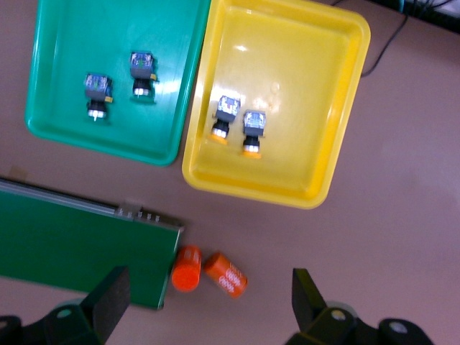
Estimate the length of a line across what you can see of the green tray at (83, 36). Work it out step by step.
True size ≈ 25.4 cm
Opposite edges: (32, 64), (192, 83)
Size in the image = sqrt((192 - 32)^2 + (83 - 64)^2) = 161 px
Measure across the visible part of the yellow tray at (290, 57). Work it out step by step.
True size ≈ 26.4 cm
Opposite edges: (197, 84), (350, 113)
Size in the image = sqrt((350 - 197)^2 + (113 - 84)^2) = 156 px
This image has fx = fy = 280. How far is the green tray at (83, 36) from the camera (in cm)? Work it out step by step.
Depth = focal length * true size / size in the image = 280 * 25.4 / 161 = 44.2 cm
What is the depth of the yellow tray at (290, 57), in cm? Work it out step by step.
Depth = focal length * true size / size in the image = 280 * 26.4 / 156 = 47.4 cm
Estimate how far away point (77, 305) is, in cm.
11.2
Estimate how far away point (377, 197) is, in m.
0.537
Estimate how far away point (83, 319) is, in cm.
10.4
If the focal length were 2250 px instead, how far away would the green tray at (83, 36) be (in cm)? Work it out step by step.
Depth = focal length * true size / size in the image = 2250 * 25.4 / 161 = 355.0 cm
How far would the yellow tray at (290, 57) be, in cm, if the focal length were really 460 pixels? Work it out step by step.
Depth = focal length * true size / size in the image = 460 * 26.4 / 156 = 77.8 cm
